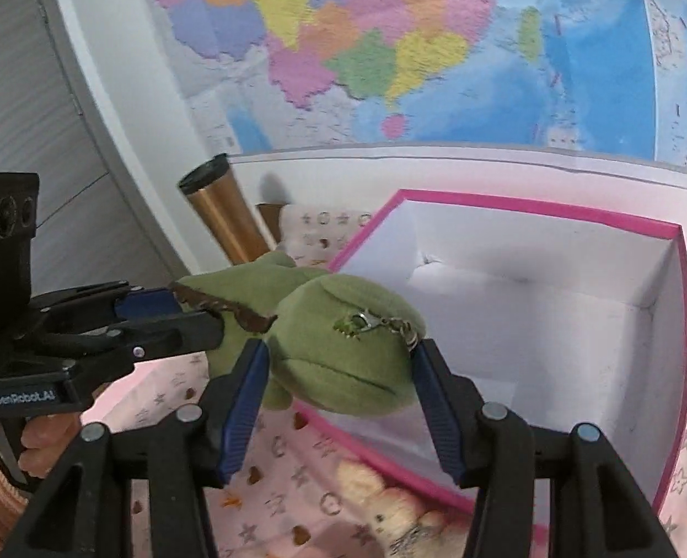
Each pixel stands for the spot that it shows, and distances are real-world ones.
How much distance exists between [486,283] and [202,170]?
0.399 m

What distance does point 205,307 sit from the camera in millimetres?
148

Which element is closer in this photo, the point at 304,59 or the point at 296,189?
the point at 304,59

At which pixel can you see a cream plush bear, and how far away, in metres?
[406, 516], 0.177 metres

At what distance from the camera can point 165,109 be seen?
0.697 metres

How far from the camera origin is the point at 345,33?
0.293 m

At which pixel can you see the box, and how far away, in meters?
(533, 205), 0.260 meters

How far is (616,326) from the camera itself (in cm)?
24.1

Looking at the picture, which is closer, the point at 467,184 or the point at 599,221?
the point at 599,221

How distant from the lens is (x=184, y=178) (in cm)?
44.3

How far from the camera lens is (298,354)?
113mm

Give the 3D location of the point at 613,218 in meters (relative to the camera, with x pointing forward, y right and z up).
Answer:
(0.210, 0.221, 0.046)

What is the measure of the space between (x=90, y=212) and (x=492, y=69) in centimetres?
142.8

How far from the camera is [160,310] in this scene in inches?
6.69

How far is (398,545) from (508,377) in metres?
0.166

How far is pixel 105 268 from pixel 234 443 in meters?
1.462

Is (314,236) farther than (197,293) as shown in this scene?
Yes

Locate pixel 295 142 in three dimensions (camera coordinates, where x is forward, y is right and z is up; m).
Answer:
(0.476, -0.071, 0.203)

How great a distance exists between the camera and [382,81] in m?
0.313
